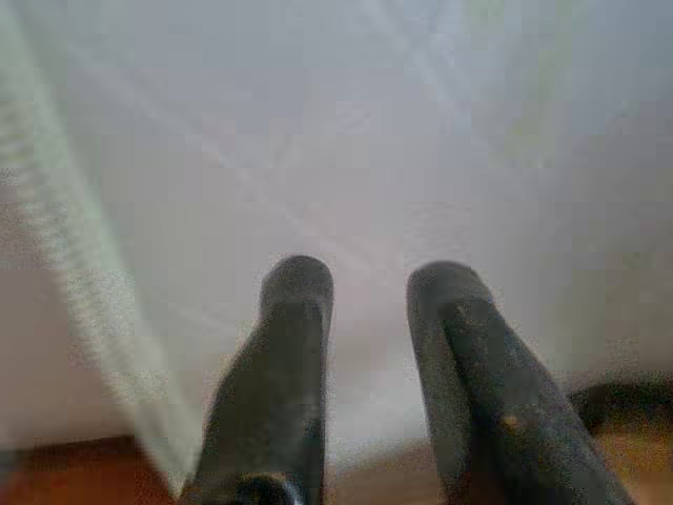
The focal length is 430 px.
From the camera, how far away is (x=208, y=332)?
0.30m

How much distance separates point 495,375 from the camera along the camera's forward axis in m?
0.06

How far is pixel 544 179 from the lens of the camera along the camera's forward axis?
287 millimetres

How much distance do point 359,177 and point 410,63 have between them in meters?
0.07

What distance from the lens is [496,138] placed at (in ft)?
0.81

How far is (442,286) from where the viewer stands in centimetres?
8.3

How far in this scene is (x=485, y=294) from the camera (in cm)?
8.0

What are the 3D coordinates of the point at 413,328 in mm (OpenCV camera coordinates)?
(17, 17, 95)

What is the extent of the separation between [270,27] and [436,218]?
0.16m

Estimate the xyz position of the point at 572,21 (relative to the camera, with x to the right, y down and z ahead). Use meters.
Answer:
(0.116, -0.115, 0.203)

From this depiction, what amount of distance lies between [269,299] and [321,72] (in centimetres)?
14.0

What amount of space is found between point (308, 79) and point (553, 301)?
35.5 centimetres

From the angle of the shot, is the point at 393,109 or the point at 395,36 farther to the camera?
the point at 393,109

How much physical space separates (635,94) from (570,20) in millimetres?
87

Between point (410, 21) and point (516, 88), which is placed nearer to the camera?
point (410, 21)

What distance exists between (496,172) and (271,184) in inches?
5.70

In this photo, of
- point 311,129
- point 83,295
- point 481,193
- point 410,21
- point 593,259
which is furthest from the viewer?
point 593,259

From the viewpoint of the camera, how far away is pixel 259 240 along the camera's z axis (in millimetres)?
251

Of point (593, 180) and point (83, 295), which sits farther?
point (593, 180)

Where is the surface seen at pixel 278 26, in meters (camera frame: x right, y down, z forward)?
(-0.024, -0.092, 0.168)

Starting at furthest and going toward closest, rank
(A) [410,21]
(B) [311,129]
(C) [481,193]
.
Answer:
(C) [481,193] > (B) [311,129] > (A) [410,21]

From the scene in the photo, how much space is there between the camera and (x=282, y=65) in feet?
0.59

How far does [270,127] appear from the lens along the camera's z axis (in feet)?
0.66
